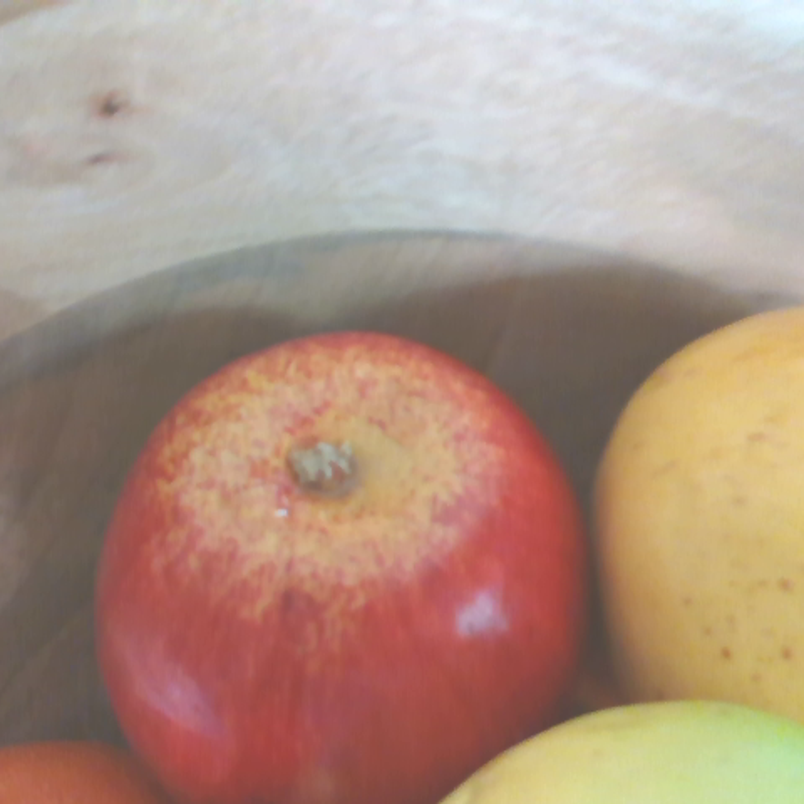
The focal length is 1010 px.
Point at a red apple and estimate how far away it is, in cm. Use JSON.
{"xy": [344, 578], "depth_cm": 13.6}
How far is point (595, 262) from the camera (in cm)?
16.8
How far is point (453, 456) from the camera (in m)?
0.146
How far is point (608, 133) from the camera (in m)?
0.155
